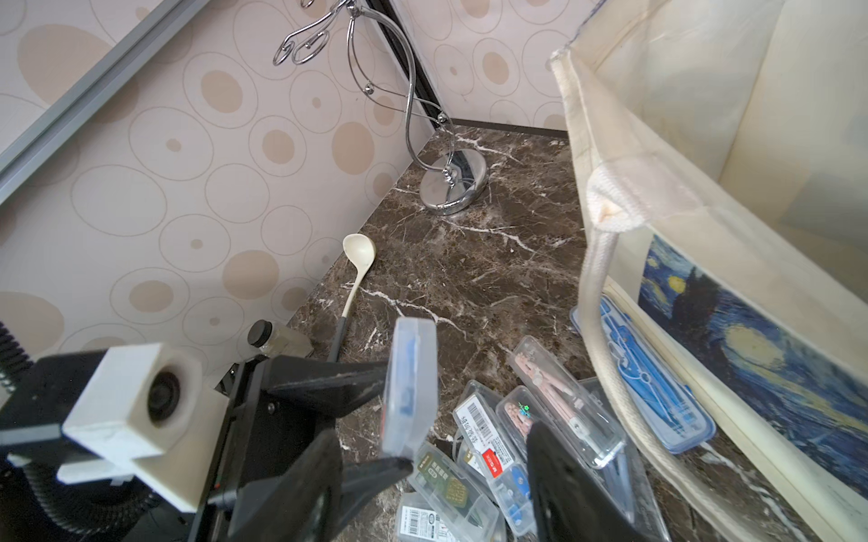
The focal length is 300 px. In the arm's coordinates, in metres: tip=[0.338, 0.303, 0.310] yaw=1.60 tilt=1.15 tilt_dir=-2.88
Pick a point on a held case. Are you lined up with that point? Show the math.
Held case: at (409, 384)
Going straight down, the gripper lands at: (565, 486)
Offset right in the image ≈ -0.013 m
Offset up in the image ≈ 0.018 m
Image right, in the arm's axes = (cos(yaw), sin(yaw)) = (cos(1.60), sin(1.60)) = (-0.029, 1.000)
Image up, in the arm's axes = (-sin(yaw), cos(yaw)) = (-1.000, -0.029)
Move = offset right * image right + offset up * image up = -0.013 * (-0.029, 1.000) + 0.018 * (-1.000, -0.029) = (-0.018, -0.014) m
New position = tip + move = (0.338, 0.303) + (-0.018, -0.014) = (0.320, 0.289) m
Distance to move = sqrt((-0.018)^2 + (-0.014)^2) = 0.023 m
Lined up (within 0.02 m)? 0.023 >= 0.02, so no
